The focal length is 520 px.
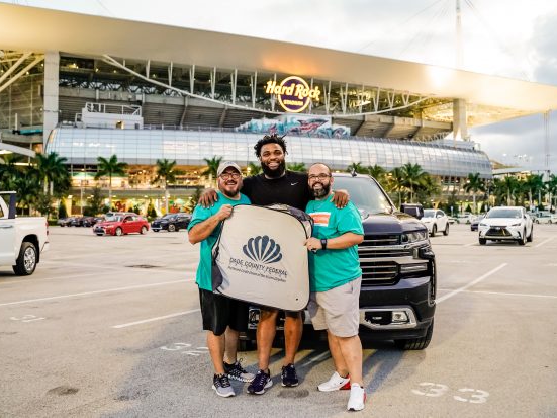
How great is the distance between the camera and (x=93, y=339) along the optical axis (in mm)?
6353

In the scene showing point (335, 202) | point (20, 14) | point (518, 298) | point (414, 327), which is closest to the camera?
point (335, 202)

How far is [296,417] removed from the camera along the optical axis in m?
3.81

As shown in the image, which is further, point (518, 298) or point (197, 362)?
point (518, 298)

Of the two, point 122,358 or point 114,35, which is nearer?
point 122,358

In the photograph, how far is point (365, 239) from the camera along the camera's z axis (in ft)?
16.8

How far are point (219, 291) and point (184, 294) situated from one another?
5918 millimetres

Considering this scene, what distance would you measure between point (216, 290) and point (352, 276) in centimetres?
111

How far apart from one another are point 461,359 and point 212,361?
2.55 m

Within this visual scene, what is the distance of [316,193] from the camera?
4321 mm

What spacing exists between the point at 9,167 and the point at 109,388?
72.0 meters

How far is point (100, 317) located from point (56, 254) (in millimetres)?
13922

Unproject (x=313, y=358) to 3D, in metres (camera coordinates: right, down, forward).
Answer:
(0.37, 1.56, 5.44)

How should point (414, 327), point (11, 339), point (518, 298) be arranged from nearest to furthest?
point (414, 327) → point (11, 339) → point (518, 298)

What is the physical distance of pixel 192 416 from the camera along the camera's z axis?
3.84 meters

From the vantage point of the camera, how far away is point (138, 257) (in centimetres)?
1858

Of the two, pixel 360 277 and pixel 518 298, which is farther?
pixel 518 298

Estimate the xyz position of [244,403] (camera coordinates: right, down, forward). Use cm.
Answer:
(-27, 154, 414)

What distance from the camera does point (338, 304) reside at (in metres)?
4.15

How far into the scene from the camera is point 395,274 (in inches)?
200

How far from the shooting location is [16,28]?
244 feet

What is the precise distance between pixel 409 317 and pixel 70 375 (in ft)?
10.7

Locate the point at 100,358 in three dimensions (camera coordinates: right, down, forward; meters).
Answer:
(-1.87, 1.57, 5.49)
